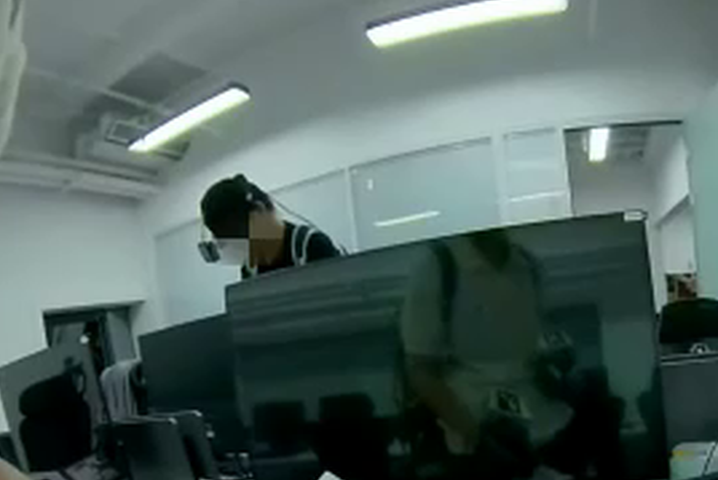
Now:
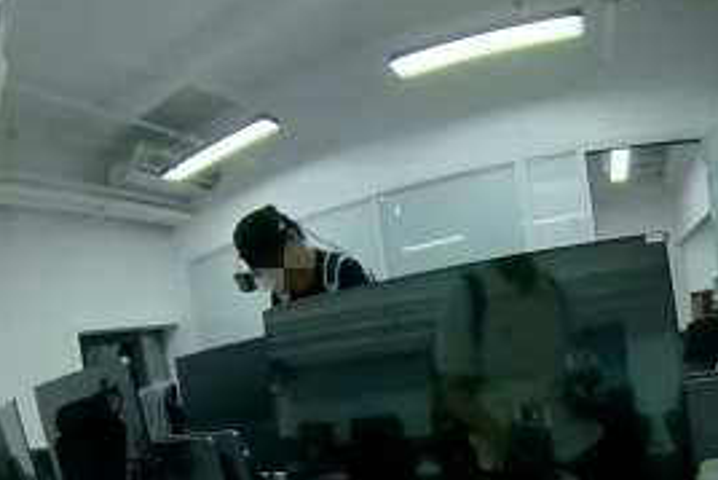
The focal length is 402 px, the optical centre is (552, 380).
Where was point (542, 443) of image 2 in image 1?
[517, 432]
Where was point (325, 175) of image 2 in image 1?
[296, 147]
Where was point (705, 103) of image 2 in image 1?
[688, 84]
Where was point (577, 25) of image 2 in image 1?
[561, 0]
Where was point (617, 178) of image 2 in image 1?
[596, 157]
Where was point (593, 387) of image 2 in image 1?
[567, 368]
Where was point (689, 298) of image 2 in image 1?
[665, 281]
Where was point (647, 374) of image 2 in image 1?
[621, 355]
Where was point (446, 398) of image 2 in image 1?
[412, 378]
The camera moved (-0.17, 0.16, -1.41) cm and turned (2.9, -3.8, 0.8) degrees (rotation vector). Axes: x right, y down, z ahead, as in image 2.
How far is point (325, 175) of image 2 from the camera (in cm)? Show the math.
Match in image 1: (296, 147)
Lens distortion: too large to triangulate
Estimated depth ≈ 281.8 cm
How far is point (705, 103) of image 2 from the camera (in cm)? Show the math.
Match in image 1: (688, 84)
Lens distortion: too large to triangulate
Estimated depth ≈ 252.9 cm
